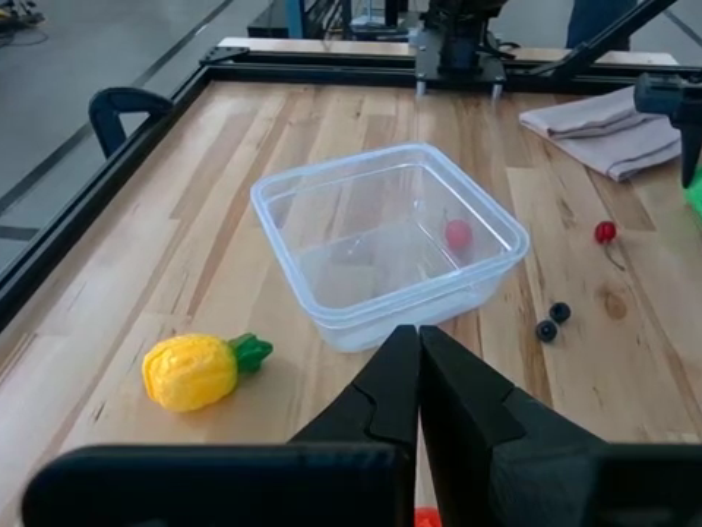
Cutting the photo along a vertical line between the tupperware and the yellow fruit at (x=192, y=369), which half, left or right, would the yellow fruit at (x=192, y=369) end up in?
Left
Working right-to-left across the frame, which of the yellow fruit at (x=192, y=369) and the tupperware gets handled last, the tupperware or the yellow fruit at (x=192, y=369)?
The yellow fruit
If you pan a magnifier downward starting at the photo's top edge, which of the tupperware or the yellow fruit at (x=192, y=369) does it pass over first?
The tupperware
